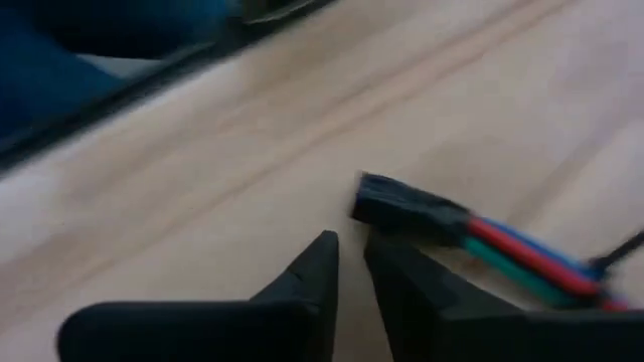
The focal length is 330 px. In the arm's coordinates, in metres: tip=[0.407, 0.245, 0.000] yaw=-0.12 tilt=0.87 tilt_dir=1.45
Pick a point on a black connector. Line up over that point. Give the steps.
Black connector: at (403, 209)
Going straight down, the gripper lands at: (354, 241)
Gap right in the image: about 0.015 m
Gap up in the image: about 0.006 m
Image right, in the arm's axes = (cos(yaw), sin(yaw)) = (cos(-0.12), sin(-0.12)) = (0.993, -0.120)
Image up, in the arm's axes = (-sin(yaw), cos(yaw)) = (0.120, 0.993)
Move = gap right * image right + gap up * image up = 0.015 * (0.993, -0.120) + 0.006 * (0.120, 0.993) = (0.016, 0.004) m
Goal = tip + move = (0.407, 0.245) + (0.016, 0.004) = (0.423, 0.249) m
Distance to move = sqrt(0.016^2 + 0.004^2) = 0.016 m
Lined up before the move (within 0.02 m)? 0.016 < 0.02, so yes
